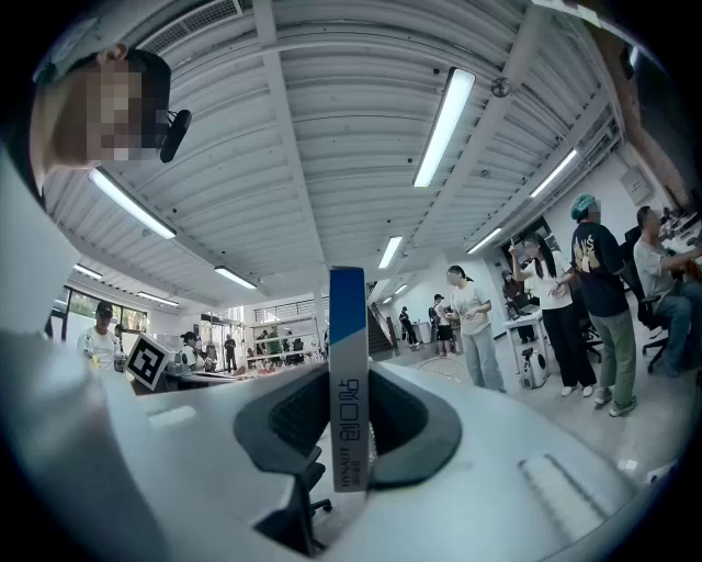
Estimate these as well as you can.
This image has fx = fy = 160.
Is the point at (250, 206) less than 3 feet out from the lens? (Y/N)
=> N.
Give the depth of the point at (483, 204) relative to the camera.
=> Approx. 8.6 feet.
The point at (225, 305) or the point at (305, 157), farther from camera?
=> The point at (225, 305).
